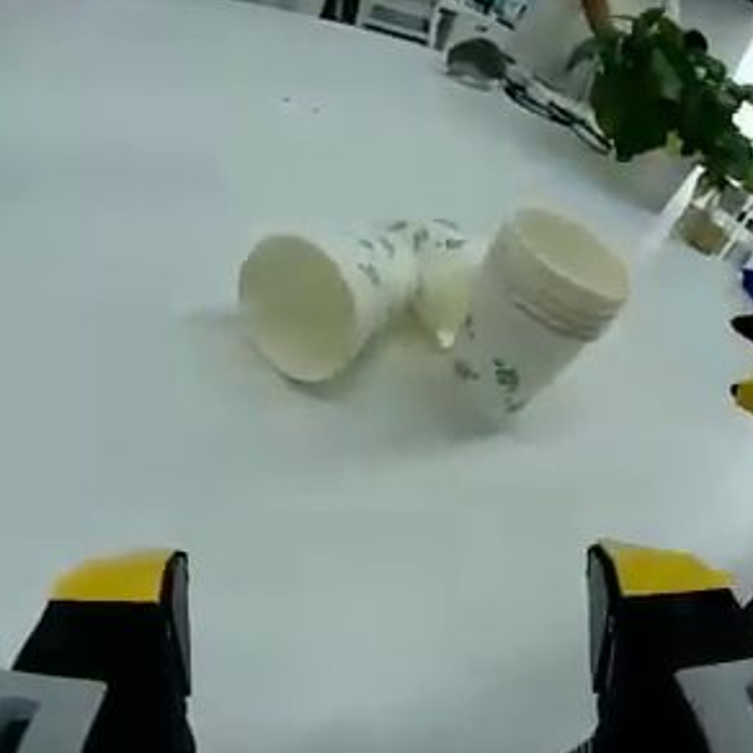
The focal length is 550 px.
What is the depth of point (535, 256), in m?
0.243
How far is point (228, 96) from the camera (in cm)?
53.2
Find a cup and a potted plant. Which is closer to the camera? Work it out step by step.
Cup: pixel (553, 287), depth ~ 24.0 cm
Potted plant: pixel (666, 101), depth ~ 70.1 cm
Compare the depths: 24.0 < 70.1
Closer to the camera: cup
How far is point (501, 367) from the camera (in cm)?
27.2
